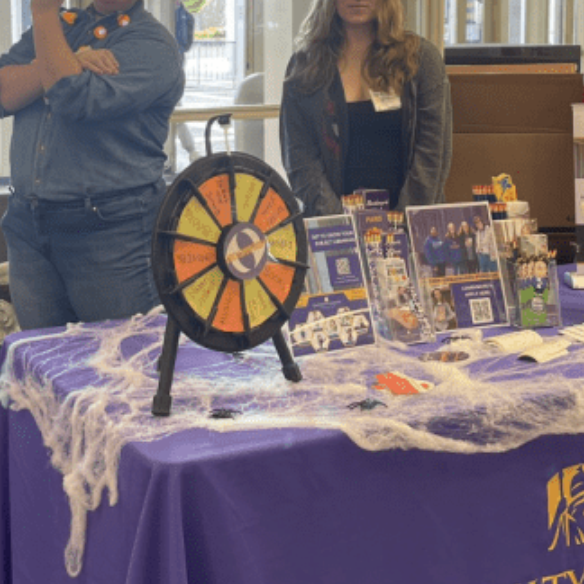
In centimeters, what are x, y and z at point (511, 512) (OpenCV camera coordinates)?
(36, 36, 204)

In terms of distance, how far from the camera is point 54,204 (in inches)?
107

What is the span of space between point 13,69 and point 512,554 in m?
1.48

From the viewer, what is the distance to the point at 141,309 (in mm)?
2824

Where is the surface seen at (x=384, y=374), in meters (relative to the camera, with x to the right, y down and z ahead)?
(0.16, 0.14, 2.11)

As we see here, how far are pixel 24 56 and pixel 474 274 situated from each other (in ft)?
3.79

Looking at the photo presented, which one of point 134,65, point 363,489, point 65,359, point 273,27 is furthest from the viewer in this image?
point 273,27

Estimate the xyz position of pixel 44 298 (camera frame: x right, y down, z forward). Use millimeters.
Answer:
(-560, 14, 2803)

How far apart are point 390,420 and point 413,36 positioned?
136 centimetres

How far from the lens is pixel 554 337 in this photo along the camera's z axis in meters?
2.38

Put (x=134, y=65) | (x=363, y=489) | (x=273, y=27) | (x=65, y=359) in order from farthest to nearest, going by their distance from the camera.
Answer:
1. (x=273, y=27)
2. (x=134, y=65)
3. (x=65, y=359)
4. (x=363, y=489)

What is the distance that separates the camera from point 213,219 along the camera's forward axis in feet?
6.42

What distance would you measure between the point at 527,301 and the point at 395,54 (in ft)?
2.56

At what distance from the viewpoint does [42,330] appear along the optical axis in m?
2.48

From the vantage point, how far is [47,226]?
273 cm

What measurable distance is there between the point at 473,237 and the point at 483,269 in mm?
71

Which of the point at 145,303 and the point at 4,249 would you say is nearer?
the point at 145,303

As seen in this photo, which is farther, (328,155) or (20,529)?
(328,155)

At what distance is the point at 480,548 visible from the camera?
2.01 meters

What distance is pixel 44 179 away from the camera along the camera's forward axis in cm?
271

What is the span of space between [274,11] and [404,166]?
2826 millimetres

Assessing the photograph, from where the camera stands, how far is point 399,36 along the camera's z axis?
296 cm

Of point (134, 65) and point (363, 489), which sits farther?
point (134, 65)
